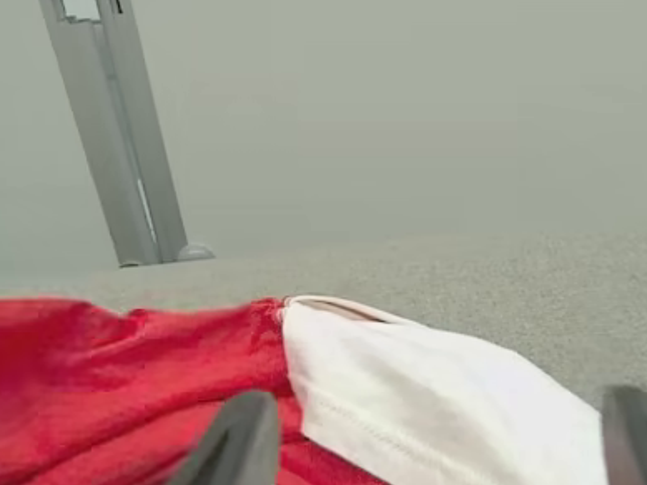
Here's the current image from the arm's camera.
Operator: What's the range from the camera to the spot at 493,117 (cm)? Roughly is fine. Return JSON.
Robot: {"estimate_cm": 81}
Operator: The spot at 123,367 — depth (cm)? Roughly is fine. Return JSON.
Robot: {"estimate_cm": 30}
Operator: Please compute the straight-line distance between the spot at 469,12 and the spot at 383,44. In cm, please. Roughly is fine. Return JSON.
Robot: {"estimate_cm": 8}
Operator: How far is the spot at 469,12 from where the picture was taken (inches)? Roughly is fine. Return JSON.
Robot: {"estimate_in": 31}
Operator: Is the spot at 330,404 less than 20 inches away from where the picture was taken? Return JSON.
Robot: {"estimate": true}
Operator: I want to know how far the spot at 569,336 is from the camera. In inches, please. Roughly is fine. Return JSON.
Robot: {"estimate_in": 14}
